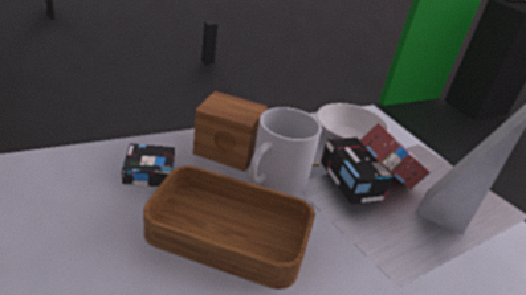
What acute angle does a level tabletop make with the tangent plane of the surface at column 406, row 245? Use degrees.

0

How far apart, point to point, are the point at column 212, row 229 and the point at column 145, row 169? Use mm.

133

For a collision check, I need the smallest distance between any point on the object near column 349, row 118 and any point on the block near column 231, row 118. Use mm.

112

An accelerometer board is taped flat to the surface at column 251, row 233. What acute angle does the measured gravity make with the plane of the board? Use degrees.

90

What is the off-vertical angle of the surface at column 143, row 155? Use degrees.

90

